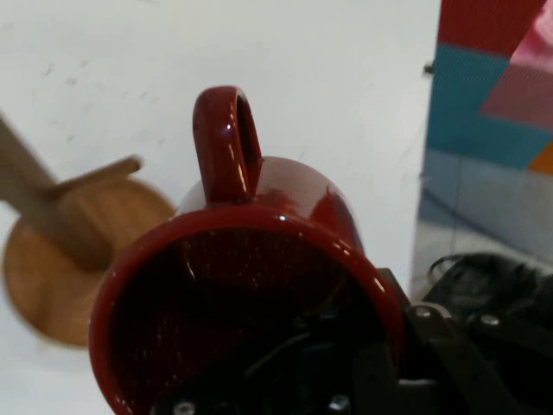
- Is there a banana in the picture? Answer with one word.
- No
- Given the spot at pixel (x=183, y=71) and the spot at pixel (x=13, y=342), return the one farther from the camera. Answer in a sentence.
- My answer is the spot at pixel (x=183, y=71).
- What's farther from the viewpoint: the spot at pixel (x=477, y=17) or the spot at pixel (x=134, y=379)? Answer in a sentence.
- That's the spot at pixel (x=477, y=17).
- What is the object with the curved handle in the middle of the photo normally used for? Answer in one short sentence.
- It is used for drinking hot drinks such as coffee or tea.
- Which is more close to camera, the spot at pixel (x=63, y=347) or the spot at pixel (x=244, y=267)? Answer in a sentence.
- That's the spot at pixel (x=244, y=267).
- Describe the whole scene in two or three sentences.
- A shiny dark red mug is seen up close near a black gripper, over a white surface. To its left is a wooden object with a round base and an upright post. On the right, past the edge of the surface, there are colourful patches and some dark items in the background.
- Find the depth of the red mug at (x=259, y=286). Answer in a sentence.
- The camera is 8.0 in from the red mug at (x=259, y=286).
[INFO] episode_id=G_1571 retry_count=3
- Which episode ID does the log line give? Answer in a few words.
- G_1571
